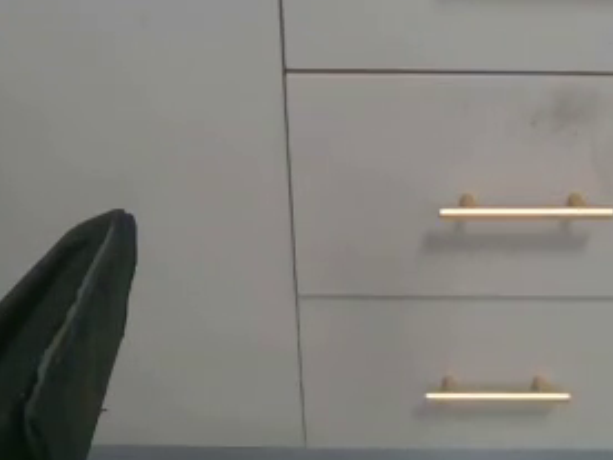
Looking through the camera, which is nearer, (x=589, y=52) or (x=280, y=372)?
(x=589, y=52)

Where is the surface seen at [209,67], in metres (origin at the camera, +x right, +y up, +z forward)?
(-0.079, 0.134, 0.616)

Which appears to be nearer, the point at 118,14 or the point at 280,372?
the point at 118,14

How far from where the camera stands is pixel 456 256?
2.335ft

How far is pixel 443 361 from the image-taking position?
31.17 inches

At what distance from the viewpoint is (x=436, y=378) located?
80.9 centimetres

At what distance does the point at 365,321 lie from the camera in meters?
0.762

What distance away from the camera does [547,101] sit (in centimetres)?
61.9

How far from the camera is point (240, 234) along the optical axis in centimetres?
70.7

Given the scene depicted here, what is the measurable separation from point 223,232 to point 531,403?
16.52 inches

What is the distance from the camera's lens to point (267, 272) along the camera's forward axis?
0.730m

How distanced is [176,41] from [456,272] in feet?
1.123

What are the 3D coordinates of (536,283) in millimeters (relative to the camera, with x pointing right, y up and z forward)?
(236, -55, 729)

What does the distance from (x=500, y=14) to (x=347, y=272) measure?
0.285 meters

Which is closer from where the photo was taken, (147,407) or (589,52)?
(589,52)

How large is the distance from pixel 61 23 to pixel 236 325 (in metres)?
0.338

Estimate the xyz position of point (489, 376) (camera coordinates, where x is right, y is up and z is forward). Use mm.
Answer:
(207, -166, 805)

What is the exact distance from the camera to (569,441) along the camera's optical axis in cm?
86.8

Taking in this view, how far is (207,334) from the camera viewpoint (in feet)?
2.565

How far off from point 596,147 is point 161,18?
39.1 cm

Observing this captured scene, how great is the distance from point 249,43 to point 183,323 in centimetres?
31.4
